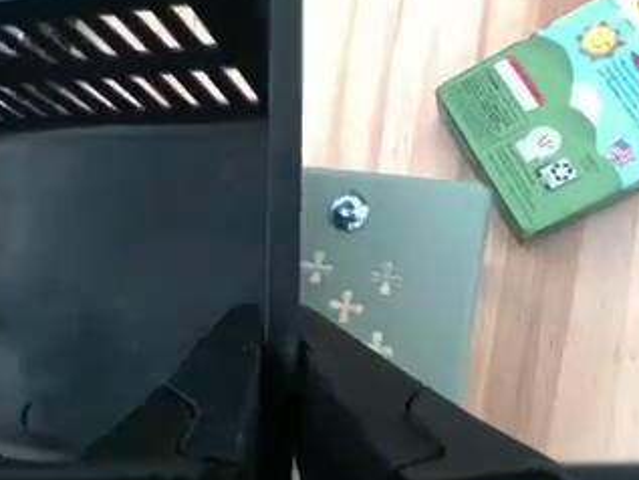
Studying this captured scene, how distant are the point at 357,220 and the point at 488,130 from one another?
0.468 feet

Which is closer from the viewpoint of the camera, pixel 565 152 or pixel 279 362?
pixel 279 362

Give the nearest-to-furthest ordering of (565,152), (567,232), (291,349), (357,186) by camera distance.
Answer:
(291,349)
(357,186)
(565,152)
(567,232)

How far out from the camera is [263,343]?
9.6 cm

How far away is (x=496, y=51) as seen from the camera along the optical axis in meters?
0.312

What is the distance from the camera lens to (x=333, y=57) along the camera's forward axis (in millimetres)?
329

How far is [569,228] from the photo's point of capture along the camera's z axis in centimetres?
29.2

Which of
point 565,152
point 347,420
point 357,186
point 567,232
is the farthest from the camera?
point 567,232

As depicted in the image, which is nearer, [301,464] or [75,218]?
[301,464]

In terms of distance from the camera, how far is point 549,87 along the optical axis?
27.5cm

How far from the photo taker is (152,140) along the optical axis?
0.159 meters

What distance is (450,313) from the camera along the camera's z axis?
0.147 metres

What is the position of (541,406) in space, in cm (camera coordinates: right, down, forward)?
(8.8, 6.7, 28.2)

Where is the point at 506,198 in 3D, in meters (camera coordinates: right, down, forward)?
(0.072, -0.016, 0.272)

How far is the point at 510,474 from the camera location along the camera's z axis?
0.043 m

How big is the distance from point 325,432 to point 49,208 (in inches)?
4.44

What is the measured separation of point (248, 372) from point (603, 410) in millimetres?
235

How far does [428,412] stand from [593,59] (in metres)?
0.242

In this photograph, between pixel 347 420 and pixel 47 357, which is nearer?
pixel 347 420

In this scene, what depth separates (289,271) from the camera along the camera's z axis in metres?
0.097

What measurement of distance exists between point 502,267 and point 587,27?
0.102 meters

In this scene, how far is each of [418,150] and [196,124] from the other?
0.173 metres

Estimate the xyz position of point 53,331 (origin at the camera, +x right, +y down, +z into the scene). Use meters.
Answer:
(-0.068, 0.024, 0.159)
